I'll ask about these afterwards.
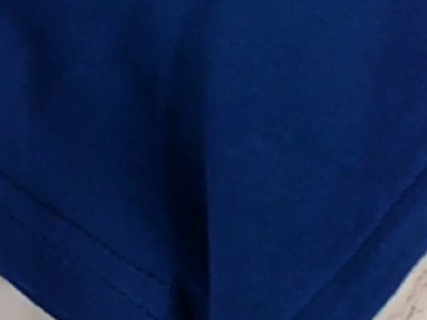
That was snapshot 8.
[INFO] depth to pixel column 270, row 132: 0.137 m
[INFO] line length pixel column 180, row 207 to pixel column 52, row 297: 0.058 m
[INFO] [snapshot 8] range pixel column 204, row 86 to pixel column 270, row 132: 0.022 m
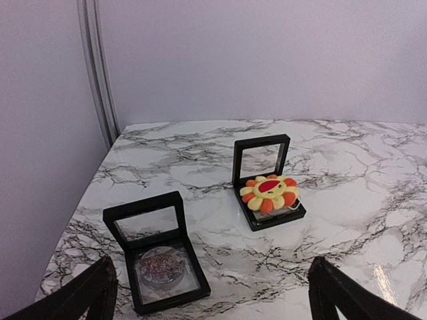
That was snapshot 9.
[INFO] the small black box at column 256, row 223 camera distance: 0.239 m
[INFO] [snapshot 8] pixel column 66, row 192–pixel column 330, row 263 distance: 0.085 m
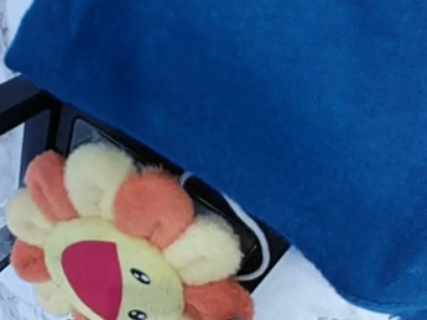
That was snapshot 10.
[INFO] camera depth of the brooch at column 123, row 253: 0.091 m
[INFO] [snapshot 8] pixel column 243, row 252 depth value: 0.140 m
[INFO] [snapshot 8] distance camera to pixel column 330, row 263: 0.133 m
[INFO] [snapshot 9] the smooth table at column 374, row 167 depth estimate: 0.322 m
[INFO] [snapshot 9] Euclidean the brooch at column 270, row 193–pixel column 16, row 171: 0.304 m
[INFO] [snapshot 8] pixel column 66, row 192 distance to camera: 0.163 m
